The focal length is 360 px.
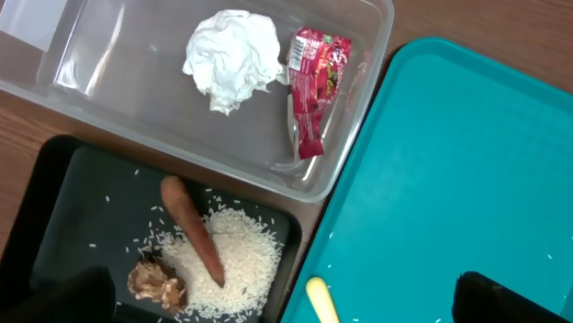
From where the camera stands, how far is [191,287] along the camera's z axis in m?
0.38

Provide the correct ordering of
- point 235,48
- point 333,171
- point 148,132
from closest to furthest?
point 333,171, point 235,48, point 148,132

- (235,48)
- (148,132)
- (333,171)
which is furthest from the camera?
(148,132)

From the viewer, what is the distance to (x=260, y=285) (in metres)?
0.38

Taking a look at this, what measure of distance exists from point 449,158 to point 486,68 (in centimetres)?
10.8

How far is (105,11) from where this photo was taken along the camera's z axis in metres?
0.38

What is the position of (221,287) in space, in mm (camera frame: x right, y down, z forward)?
(-68, 132, 374)

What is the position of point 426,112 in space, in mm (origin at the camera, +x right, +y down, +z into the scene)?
(156, -54, 396)

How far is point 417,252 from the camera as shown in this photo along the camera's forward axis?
39.4cm

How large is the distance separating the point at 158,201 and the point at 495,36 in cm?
41.9

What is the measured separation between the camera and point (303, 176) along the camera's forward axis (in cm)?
38.6

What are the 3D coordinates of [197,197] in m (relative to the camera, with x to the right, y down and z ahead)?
(-0.097, 0.039, 0.385)

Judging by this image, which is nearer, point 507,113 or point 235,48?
point 235,48

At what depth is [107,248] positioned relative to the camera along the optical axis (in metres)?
0.38

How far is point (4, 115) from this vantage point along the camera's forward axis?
0.38 metres

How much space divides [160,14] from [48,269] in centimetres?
30.0

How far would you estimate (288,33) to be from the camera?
37.9 cm

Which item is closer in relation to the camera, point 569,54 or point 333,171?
point 333,171

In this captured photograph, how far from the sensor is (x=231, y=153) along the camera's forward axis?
387mm

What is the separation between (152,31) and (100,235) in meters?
0.23

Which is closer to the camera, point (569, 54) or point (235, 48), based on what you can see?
point (235, 48)

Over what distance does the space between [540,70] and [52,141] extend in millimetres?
533

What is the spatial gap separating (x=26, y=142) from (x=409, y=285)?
446mm
